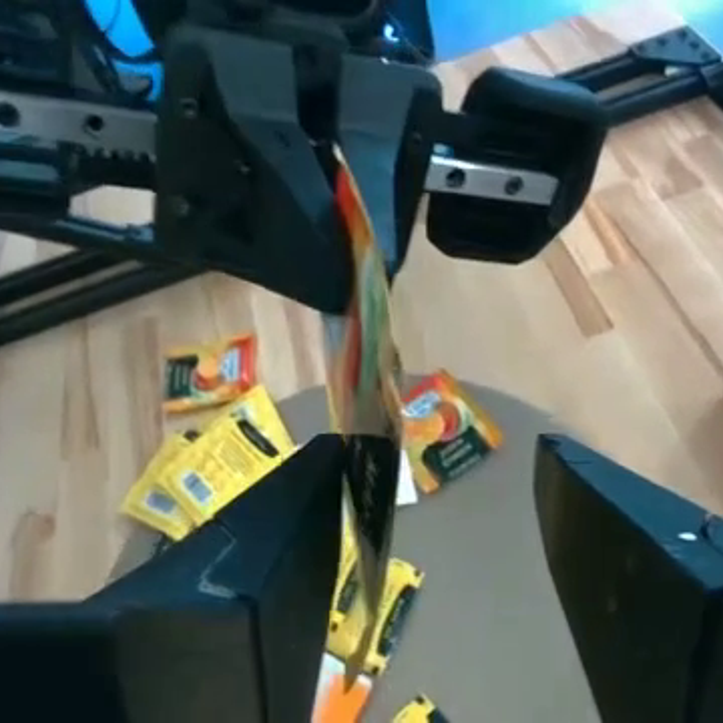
How should the TCP move, along its own three axes, to reach the packet at column 364, row 324 (metres)? Round it. Format: JSON Count right and down and forward as positive.
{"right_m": -0.01, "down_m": -0.02, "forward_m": 0.01}

